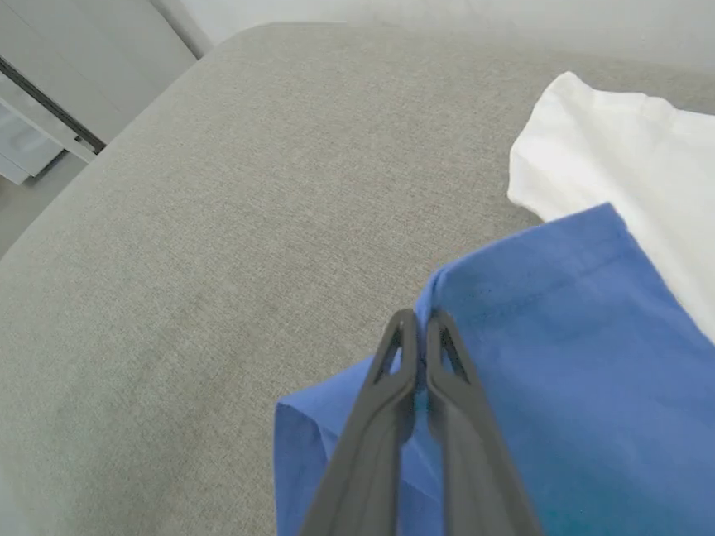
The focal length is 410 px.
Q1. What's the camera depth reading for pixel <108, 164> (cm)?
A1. 39.8

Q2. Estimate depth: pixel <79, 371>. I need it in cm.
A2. 27.2

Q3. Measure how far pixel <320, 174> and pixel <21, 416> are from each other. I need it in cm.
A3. 23.7

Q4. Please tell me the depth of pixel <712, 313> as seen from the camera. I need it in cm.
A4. 13.4

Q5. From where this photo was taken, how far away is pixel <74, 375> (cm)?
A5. 27.2

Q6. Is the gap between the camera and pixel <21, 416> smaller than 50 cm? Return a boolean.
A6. True

